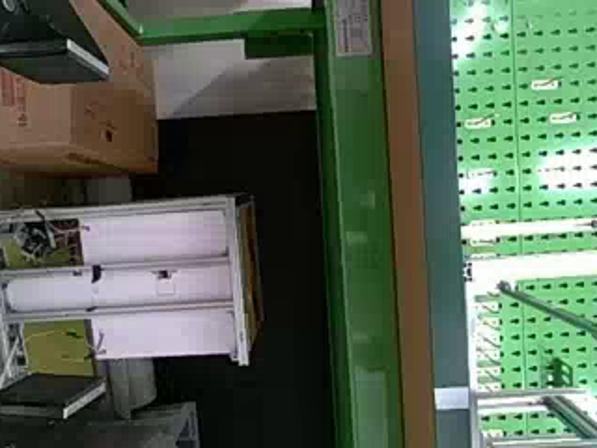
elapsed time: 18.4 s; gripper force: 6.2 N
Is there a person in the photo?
No, there is no person in view.
Camera-to-surface at <528, 32> range in inches? No need to be exact. Digits only.
46
By what amount is the surface at <180, 124> deeper than the spot near <157, 239> in inches? No need to be exact. Digits only.
15
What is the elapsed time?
18.4 s
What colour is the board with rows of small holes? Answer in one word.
Green
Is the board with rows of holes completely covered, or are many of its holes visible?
Many of its holes are visible.
how far away is the surface at <286, 75> from the camera in this shot
Give it in inches. No need to be exact. Digits only.
51
